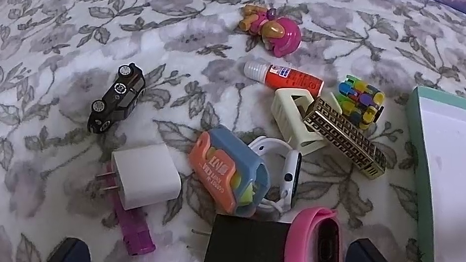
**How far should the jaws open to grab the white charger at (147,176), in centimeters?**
~4.5 cm

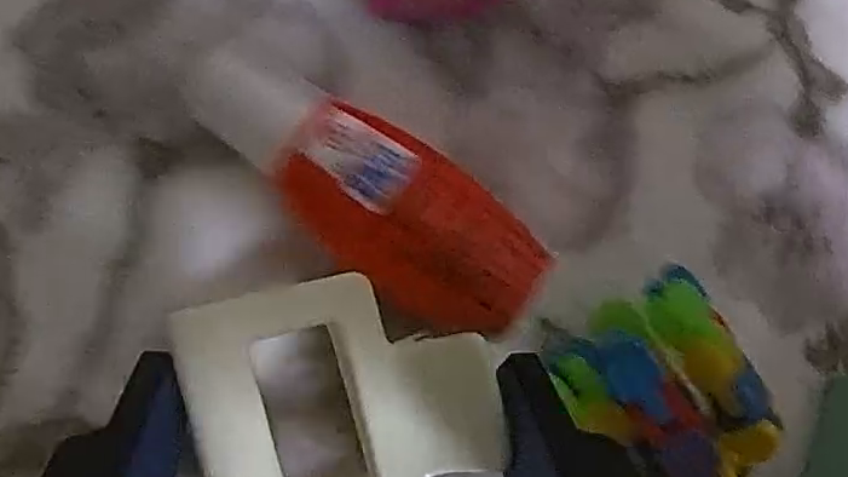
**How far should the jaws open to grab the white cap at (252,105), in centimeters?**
~1.6 cm

